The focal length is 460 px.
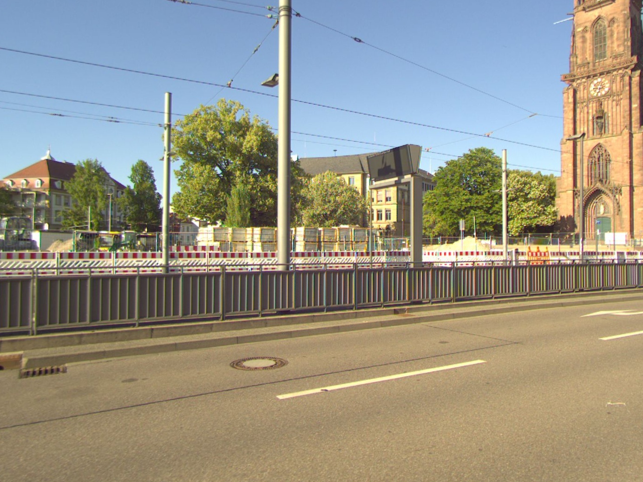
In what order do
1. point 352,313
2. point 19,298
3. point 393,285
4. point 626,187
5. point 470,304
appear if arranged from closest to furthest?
point 19,298 < point 352,313 < point 393,285 < point 470,304 < point 626,187

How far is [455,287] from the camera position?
36.5 feet

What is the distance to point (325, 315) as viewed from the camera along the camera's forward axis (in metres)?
9.05

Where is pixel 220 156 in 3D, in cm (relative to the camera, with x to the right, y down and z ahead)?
(-1385, -1110, 6241)

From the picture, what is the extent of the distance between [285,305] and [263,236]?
17.8m

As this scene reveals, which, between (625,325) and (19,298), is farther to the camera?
(625,325)

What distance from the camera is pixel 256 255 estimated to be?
23.7 meters

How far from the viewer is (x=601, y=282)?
14.5 meters

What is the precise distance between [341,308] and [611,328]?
16.5 feet

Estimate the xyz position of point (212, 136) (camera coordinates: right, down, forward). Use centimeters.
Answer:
(-1466, -1342, 6082)

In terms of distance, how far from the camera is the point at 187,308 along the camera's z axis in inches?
308

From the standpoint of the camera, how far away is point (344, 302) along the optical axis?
9.40 meters

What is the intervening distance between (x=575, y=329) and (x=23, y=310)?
909 cm

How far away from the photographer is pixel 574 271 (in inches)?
539

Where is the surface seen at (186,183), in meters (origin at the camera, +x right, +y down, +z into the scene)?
(-19.93, -8.17, 67.35)

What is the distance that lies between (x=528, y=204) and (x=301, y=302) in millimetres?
78282

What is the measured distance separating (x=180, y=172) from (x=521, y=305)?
190 ft

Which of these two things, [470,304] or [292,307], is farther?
[470,304]

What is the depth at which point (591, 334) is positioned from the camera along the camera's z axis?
7861 mm

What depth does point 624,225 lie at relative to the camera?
79264 mm

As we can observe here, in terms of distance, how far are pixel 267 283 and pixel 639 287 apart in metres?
13.5

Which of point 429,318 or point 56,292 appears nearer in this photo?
point 56,292

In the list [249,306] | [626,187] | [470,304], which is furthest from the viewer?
[626,187]
